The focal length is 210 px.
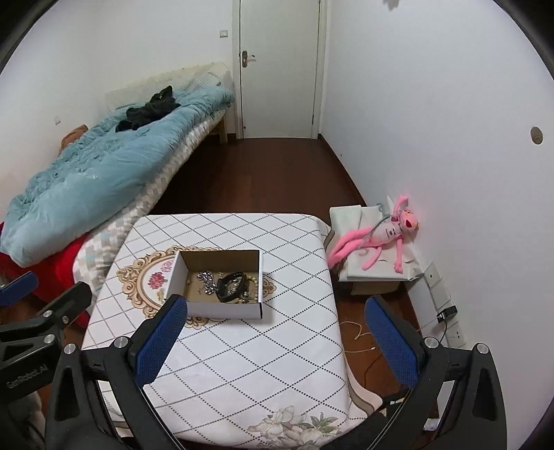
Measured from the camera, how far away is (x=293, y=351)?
0.344 metres

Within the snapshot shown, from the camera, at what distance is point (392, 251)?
0.831 metres

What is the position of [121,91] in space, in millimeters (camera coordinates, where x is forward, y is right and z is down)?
(1484, -1715, -1596)

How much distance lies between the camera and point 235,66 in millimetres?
1638

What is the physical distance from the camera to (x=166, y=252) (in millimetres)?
502

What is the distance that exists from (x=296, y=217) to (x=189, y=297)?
0.358 m

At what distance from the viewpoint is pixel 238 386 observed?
0.294m

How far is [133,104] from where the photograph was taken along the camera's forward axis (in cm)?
150.5

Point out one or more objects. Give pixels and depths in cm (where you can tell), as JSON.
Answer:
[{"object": "silver chain", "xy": [207, 279]}, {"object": "pink plush toy", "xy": [377, 239], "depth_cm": 84.1}, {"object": "table", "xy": [242, 363], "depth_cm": 32.5}, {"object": "beaded bracelet", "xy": [253, 282]}, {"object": "black band", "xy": [230, 286]}, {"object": "blue quilt", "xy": [97, 180], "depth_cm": 49.0}]

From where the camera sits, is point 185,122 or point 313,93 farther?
point 313,93

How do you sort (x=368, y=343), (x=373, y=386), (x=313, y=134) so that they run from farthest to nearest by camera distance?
(x=313, y=134) → (x=368, y=343) → (x=373, y=386)

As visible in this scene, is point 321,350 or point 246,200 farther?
point 246,200

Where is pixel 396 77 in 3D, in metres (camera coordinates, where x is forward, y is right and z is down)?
(0.686, 0.579, -0.758)

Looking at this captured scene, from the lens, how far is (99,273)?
1.459 ft

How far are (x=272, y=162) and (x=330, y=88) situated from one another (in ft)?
3.165

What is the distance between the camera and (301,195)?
4.814ft

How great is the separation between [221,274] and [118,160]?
58.5 centimetres

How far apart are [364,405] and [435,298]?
0.546m
